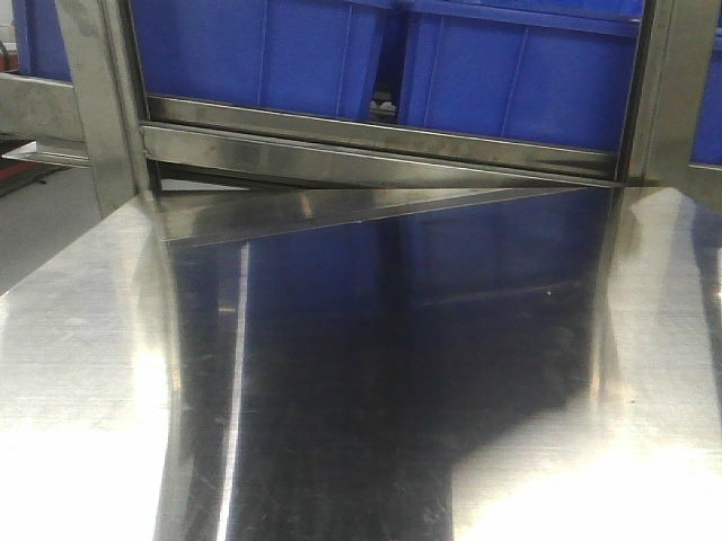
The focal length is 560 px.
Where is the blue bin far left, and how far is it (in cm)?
(42, 47), 70.4 cm
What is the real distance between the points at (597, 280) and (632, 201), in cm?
12.1
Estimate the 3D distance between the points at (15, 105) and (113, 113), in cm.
15.4
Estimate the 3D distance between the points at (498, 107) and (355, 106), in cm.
18.0
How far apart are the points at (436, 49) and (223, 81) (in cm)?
26.8
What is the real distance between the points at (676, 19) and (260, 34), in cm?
46.6
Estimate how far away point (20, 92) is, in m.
0.67
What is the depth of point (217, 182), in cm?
73.8
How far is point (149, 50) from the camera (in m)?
0.69
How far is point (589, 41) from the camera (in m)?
0.66
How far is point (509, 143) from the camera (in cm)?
69.9
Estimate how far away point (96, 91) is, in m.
0.61
